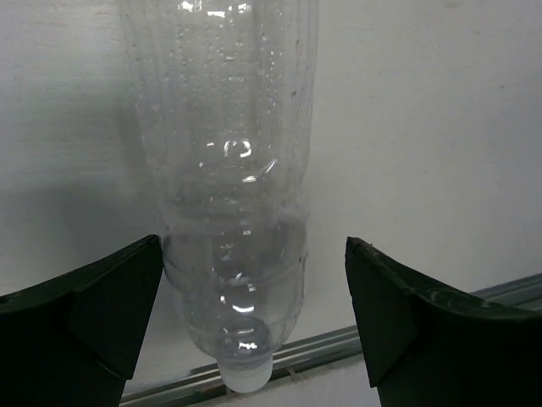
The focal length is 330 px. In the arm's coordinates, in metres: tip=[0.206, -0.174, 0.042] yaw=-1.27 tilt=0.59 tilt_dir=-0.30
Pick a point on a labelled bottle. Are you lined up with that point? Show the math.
Labelled bottle: pixel (223, 69)
Going straight down, the gripper lands at: (246, 234)
Error right in the picture ≈ -0.003 m
Error up in the picture ≈ 0.072 m
Picture right, in the arm's axes = (cos(yaw), sin(yaw)) = (cos(-1.27), sin(-1.27)) = (0.296, -0.955)
Picture up, in the arm's axes = (-sin(yaw), cos(yaw)) = (0.955, 0.296)
Move = error right × picture right + error up × picture up = -0.003 × (0.296, -0.955) + 0.072 × (0.955, 0.296) = (0.068, 0.024) m
Goal = tip + move = (0.206, -0.174) + (0.068, 0.024) = (0.274, -0.150) m
Length of the move = √(0.068² + 0.024²) = 0.072 m
Lined up (within 0.02 m)? 0.072 ≥ 0.02, so no
